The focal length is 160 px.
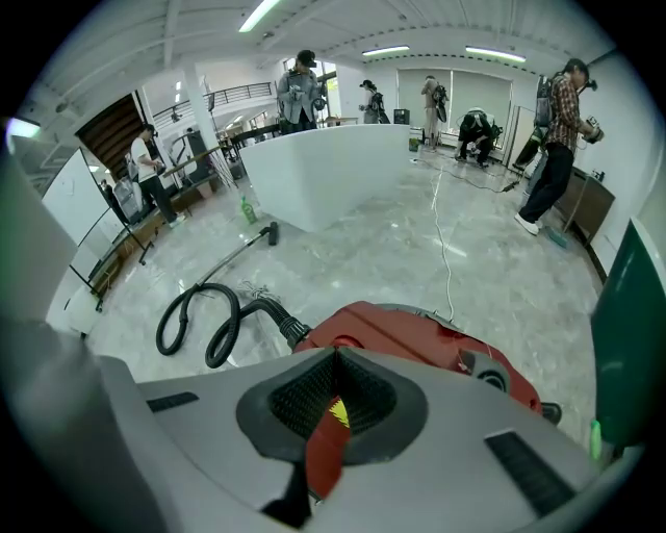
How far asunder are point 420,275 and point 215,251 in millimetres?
1456

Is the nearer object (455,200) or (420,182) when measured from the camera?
(455,200)

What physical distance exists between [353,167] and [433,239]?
27.63 inches

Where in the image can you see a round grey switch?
[483,367]

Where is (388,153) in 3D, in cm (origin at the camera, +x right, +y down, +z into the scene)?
(44.8, -101.5, 115.0)

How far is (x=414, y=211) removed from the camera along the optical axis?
1079 mm

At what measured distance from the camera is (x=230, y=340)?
49.5cm

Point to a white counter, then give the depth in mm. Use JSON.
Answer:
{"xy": [323, 172], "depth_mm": 813}

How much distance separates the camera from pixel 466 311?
557mm

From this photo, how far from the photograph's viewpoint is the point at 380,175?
1214 mm

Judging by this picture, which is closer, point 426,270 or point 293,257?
point 426,270

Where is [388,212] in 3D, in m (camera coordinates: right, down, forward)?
(0.382, -0.425, 1.097)

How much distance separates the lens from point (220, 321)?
2.269ft

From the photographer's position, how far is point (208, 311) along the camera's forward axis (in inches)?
29.01

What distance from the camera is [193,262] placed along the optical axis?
1.055m

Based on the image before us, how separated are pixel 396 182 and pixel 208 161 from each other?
3790mm

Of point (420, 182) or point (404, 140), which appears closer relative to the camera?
point (404, 140)

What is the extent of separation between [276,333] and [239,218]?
1.366m

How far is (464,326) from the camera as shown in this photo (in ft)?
1.710
